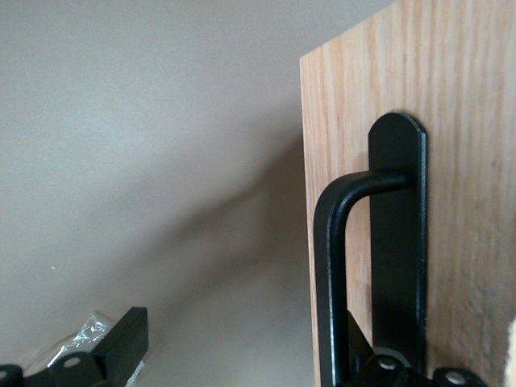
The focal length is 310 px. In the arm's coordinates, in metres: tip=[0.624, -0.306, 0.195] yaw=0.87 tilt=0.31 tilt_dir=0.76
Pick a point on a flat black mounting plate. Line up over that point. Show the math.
Flat black mounting plate: pixel (398, 241)
Going straight down, the gripper lands at: (195, 214)
Gap right in the image ≈ 0.053 m
Gap up in the image ≈ 0.042 m, after correcting for the viewing angle (in raw pixels, the point is below the landing spot)
Image right, in the arm's axes = (cos(yaw), sin(yaw)) = (cos(0.87), sin(0.87)) = (0.645, 0.764)
Image up, in the arm's axes = (-sin(yaw), cos(yaw)) = (-0.764, 0.645)
Move = gap right × image right + gap up × image up = 0.053 × (0.645, 0.764) + 0.042 × (-0.764, 0.645) = (0.002, 0.068) m
Goal = tip + move = (0.624, -0.306) + (0.002, 0.068) = (0.626, -0.238) m
Distance to move = √(0.002² + 0.068²) = 0.068 m
Lined up already (within 0.02 m)? 0.068 ≥ 0.02, so no
